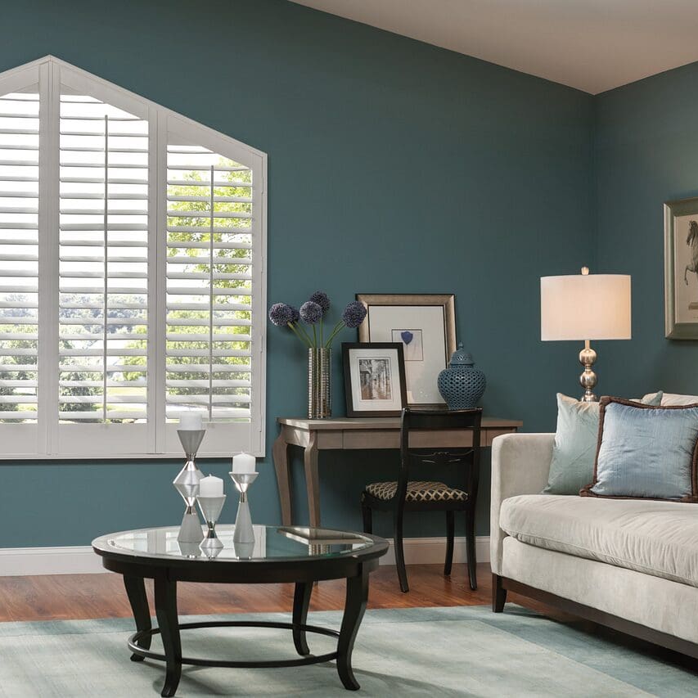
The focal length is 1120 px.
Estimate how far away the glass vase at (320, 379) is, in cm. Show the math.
Edge pixels: (319, 347), (319, 418)
True size ≈ 35.4 cm
Size in pixels = 418 − 347 = 71 px
Depth = focal length × true size ÷ size in pixels = 1120 × 35.4 ÷ 71 = 558.4 cm
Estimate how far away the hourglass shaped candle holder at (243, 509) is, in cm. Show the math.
Edge pixels: (243, 473), (243, 544)
True size ≈ 23.3 cm
Size in pixels = 544 − 473 = 71 px
Depth = focal length × true size ÷ size in pixels = 1120 × 23.3 ÷ 71 = 367.5 cm
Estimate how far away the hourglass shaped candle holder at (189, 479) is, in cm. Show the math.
Edge pixels: (189, 428), (187, 545)
True size ≈ 38.2 cm
Size in pixels = √((189 − 187)² + (545 − 428)²) = 117 px
Depth = focal length × true size ÷ size in pixels = 1120 × 38.2 ÷ 117 = 365.7 cm
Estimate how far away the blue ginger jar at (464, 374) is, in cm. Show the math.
Edge pixels: (461, 344), (461, 410)
True size ≈ 32.5 cm
Size in pixels = 410 − 344 = 66 px
Depth = focal length × true size ÷ size in pixels = 1120 × 32.5 ÷ 66 = 551.5 cm
